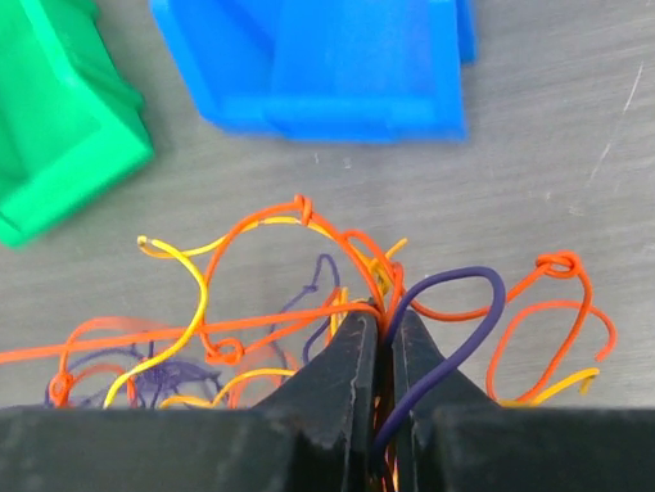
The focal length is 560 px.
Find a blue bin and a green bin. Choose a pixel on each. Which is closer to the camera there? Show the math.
Blue bin: pixel (320, 39), depth ≈ 36.9 cm
Green bin: pixel (14, 100), depth ≈ 41.7 cm
Compare the depths: 36.9 < 41.7
Closer to the camera: blue bin
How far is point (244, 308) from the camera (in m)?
0.360
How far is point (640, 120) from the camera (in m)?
0.320
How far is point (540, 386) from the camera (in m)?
0.311
